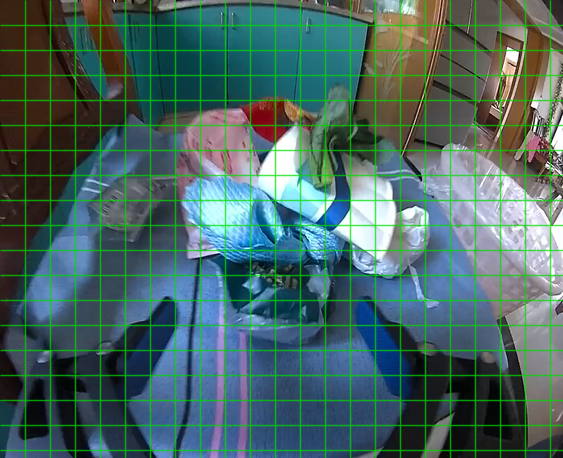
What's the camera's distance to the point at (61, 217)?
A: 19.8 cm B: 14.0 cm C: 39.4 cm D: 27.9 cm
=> A: 19.8 cm
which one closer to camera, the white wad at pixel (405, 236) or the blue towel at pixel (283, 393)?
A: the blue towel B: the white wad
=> A: the blue towel
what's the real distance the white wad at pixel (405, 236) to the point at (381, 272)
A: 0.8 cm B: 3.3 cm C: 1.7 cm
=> B: 3.3 cm
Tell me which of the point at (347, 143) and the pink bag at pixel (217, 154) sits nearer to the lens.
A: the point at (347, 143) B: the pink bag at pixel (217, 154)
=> A: the point at (347, 143)
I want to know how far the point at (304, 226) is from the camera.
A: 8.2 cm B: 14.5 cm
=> B: 14.5 cm
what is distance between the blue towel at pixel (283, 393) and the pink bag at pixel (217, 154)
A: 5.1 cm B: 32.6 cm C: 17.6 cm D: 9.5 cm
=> C: 17.6 cm
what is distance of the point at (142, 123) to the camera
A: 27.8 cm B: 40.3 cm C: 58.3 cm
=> A: 27.8 cm
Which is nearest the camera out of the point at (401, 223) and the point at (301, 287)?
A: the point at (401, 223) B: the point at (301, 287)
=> B: the point at (301, 287)
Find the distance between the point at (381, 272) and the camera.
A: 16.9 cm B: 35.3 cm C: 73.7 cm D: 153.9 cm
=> A: 16.9 cm
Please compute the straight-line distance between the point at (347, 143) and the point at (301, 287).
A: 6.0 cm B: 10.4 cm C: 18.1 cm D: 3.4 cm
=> B: 10.4 cm
